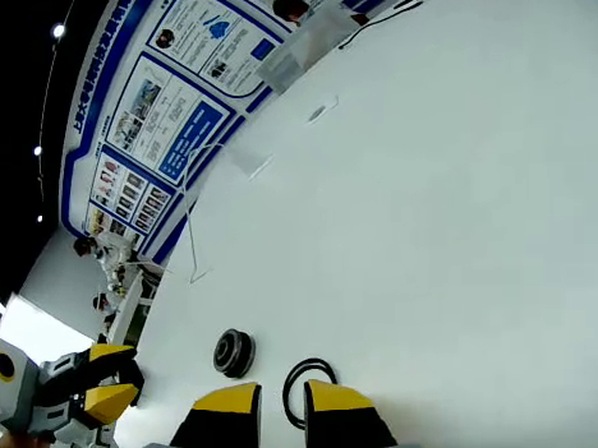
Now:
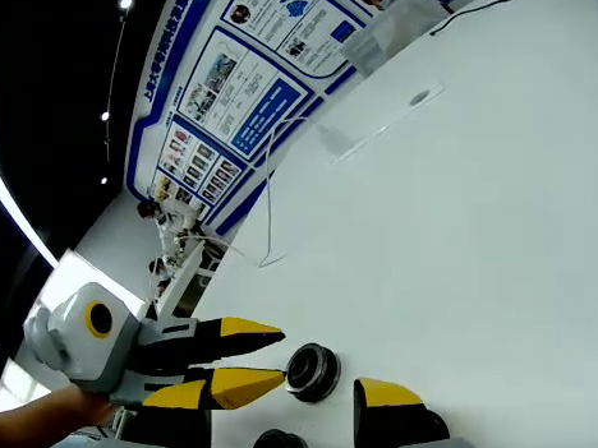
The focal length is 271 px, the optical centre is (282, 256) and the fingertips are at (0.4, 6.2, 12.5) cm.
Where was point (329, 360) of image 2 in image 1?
[243, 340]
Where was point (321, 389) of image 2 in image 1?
[240, 365]
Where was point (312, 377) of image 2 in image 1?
[231, 355]
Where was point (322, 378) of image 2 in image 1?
[239, 355]
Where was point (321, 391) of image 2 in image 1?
[240, 366]
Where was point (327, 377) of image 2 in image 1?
[243, 353]
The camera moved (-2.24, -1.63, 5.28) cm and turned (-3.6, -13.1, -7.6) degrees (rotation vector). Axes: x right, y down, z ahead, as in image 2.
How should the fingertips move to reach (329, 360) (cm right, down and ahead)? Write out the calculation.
In image 1: (243, 340)
Lens distortion: too large to triangulate
Estimated depth ≈ 17.2 cm
Right of the camera ≈ 3.2 cm
Down from the camera ≈ 7.1 cm
Offset = (right, down, depth) - fingertips = (3.2, 7.1, 17.2) - (0.4, 6.2, 12.5) = (2.8, 0.9, 4.7) cm
Is that point where the fingertips would close? no
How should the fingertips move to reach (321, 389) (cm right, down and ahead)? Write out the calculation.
In image 1: (240, 365)
Lens distortion: too large to triangulate
Estimated depth ≈ 16.7 cm
Right of the camera ≈ 2.6 cm
Down from the camera ≈ 9.1 cm
Offset = (right, down, depth) - fingertips = (2.6, 9.1, 16.7) - (0.4, 6.2, 12.5) = (2.2, 2.9, 4.2) cm
Is that point where the fingertips would close? no
